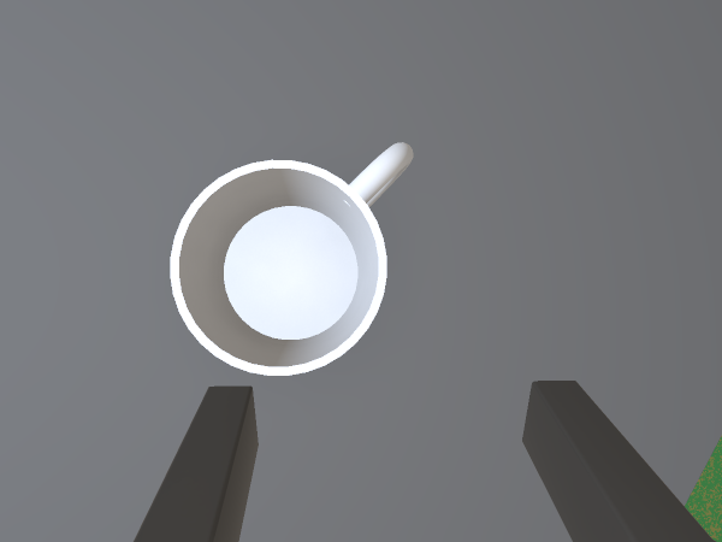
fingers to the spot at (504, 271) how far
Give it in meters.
0.174 m
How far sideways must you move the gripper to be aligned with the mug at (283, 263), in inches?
left 1.5 in
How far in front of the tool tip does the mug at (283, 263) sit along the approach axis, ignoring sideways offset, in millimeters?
144 mm
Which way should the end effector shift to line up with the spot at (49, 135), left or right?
left
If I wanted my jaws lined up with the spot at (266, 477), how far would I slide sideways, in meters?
left 0.046 m
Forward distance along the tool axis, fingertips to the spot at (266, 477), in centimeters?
10.0 cm
